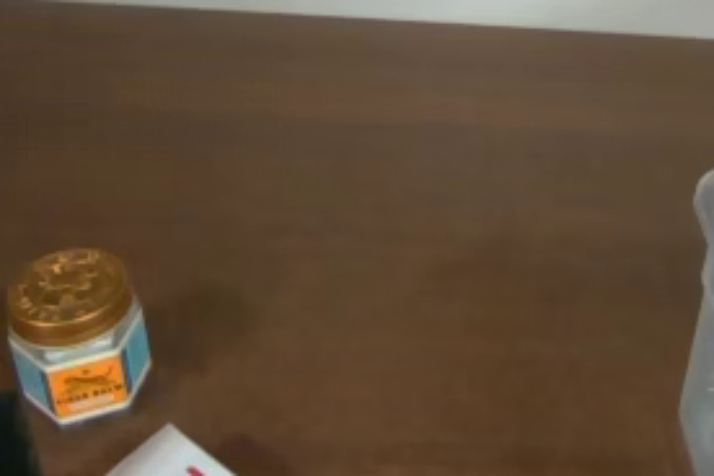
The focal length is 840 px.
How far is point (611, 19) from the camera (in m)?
0.63
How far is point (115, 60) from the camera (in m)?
0.54
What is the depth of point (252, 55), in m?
0.56
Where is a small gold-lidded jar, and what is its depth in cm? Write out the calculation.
Pixel: (76, 314)
Edges: (56, 255), (98, 415)
Apparent span = √((98 − 56)² + (415 − 255)²) = 165 px
Real span ≈ 5.7 cm
Distance = focal length × real span ÷ apparent span = 840 × 5.7 ÷ 165 = 29.0 cm
